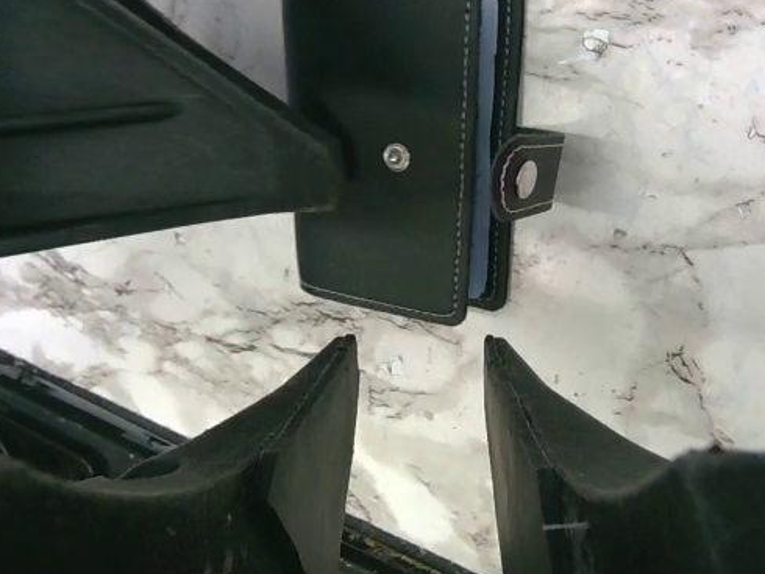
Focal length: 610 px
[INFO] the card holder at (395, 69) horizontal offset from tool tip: 0.8 centimetres left
